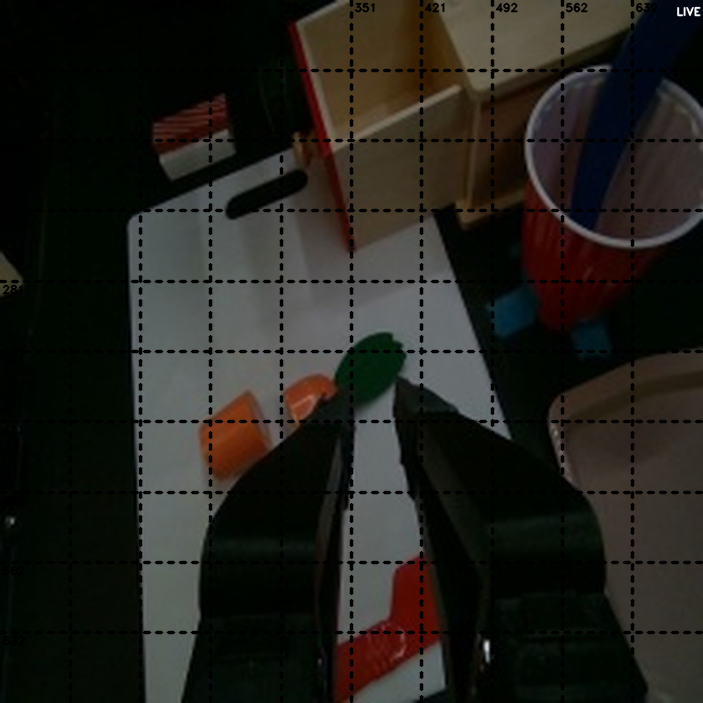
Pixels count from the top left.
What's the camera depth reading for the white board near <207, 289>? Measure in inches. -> 15.0 in.
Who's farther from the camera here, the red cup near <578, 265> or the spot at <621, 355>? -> The spot at <621, 355>.
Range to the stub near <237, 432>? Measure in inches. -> 11.5 in.
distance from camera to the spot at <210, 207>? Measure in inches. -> 16.2 in.
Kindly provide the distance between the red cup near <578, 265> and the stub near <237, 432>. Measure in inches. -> 8.9 in.
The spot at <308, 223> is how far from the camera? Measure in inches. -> 15.2 in.
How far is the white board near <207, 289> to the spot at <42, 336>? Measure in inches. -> 6.4 in.
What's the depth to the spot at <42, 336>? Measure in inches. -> 15.5 in.
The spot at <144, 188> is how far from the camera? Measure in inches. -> 17.2 in.
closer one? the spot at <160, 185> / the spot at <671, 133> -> The spot at <671, 133>.
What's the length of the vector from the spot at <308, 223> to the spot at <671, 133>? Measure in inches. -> 10.4 in.
